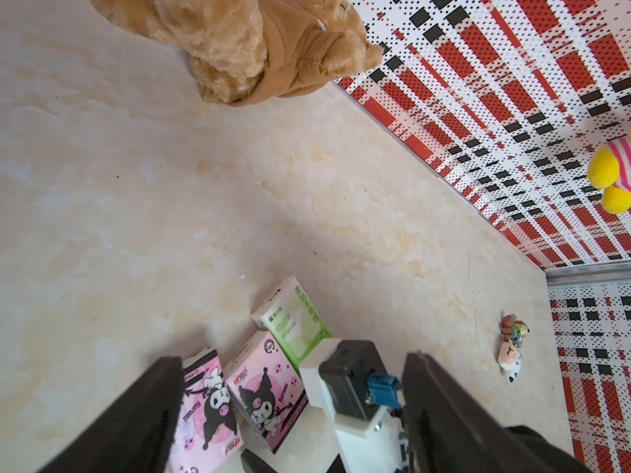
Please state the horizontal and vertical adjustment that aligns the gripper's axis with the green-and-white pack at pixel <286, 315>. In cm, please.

left: 0.5 cm, down: 14.0 cm

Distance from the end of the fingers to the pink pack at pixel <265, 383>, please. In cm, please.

around 19.9 cm

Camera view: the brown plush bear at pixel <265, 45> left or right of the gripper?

left

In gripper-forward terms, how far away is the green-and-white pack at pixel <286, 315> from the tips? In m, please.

around 0.152 m

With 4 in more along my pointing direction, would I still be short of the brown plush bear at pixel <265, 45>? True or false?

true

